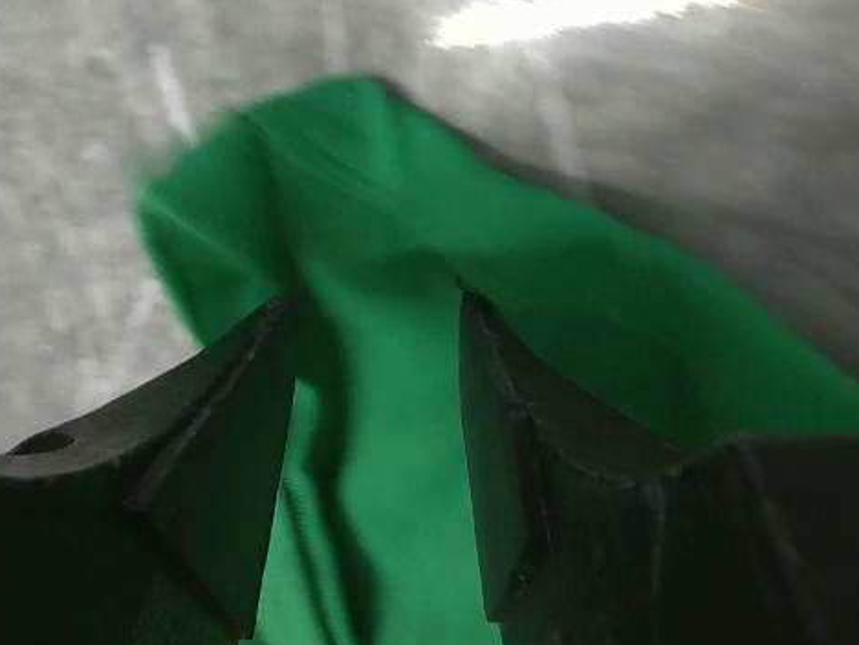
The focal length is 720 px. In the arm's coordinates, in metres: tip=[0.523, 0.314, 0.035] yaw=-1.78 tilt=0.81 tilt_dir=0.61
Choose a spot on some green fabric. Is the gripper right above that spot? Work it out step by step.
Green fabric: at (332, 193)
Where the gripper would land: (405, 297)
Gap right in the picture ≈ -0.019 m
Gap up in the picture ≈ 0.021 m
Picture right, in the arm's axes = (cos(yaw), sin(yaw)) = (cos(-1.78), sin(-1.78)) = (-0.208, -0.978)
Picture up, in the arm's axes = (-sin(yaw), cos(yaw)) = (0.978, -0.208)
Move = gap right × picture right + gap up × picture up = -0.019 × (-0.208, -0.978) + 0.021 × (0.978, -0.208) = (0.024, 0.014) m
New position = tip + move = (0.523, 0.314) + (0.024, 0.014) = (0.547, 0.328) m
Distance to move = √(0.024² + 0.014²) = 0.028 m
Lined up (within 0.02 m)? 0.028 ≥ 0.02, so no
